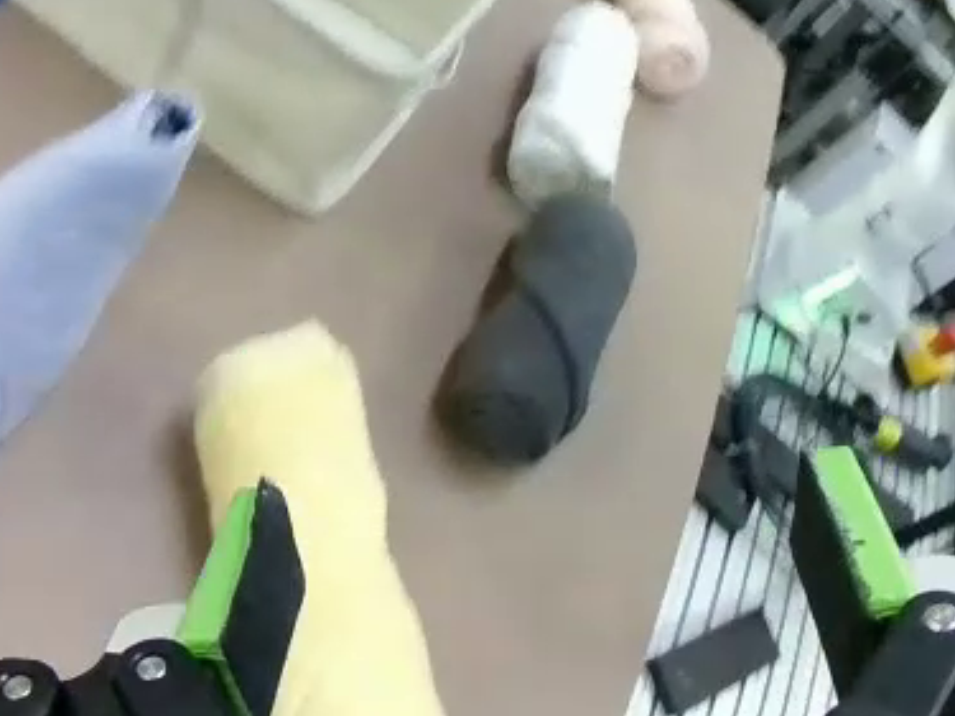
The width across the dark grey roll at (515,391) works out to 7.4 centimeters.
Between the dark grey roll at (515,391) and the white roll at (571,121), the one that comes first in depth is the dark grey roll.
